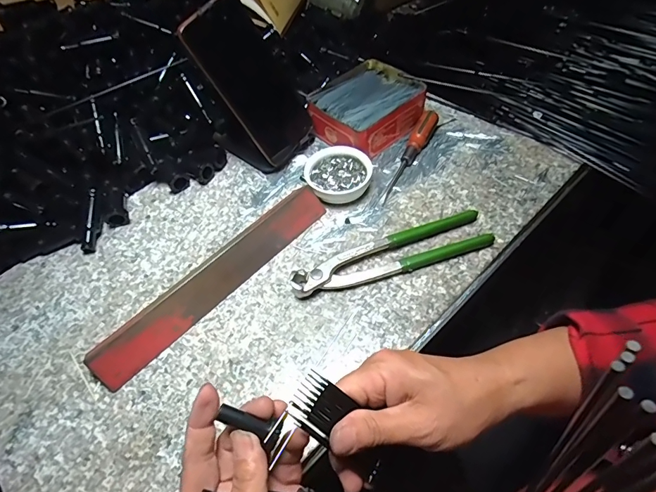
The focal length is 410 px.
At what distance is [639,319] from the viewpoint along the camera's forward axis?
300 mm

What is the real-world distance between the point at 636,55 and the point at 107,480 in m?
0.687

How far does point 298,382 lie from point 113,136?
35.6 cm

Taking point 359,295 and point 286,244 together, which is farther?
point 286,244

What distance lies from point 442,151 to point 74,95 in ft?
1.454

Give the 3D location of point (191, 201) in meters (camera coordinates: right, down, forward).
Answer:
(-0.158, -0.052, 0.475)

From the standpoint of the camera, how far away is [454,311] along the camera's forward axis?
0.374 meters

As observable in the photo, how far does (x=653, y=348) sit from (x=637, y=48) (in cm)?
39.0

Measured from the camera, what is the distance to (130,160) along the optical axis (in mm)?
479

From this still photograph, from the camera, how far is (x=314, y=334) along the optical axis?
0.363 meters

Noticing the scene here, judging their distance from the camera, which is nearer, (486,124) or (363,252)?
(363,252)

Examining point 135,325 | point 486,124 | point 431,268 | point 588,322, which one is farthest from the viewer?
point 486,124

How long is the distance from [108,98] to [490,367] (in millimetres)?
491

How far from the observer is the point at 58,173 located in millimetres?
455

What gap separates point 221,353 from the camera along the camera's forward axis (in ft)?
1.178

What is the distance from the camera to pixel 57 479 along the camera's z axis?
0.309 meters

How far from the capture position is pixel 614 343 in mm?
283

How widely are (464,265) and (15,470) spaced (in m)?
0.411

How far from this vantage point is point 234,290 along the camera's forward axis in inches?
15.68

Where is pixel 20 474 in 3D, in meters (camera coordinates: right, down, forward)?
(-0.235, 0.175, 0.313)

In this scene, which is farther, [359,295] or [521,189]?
[521,189]

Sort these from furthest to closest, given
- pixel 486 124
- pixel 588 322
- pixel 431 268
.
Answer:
pixel 486 124 > pixel 431 268 > pixel 588 322

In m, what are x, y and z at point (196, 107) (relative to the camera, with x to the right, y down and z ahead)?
(-0.166, -0.176, 0.518)
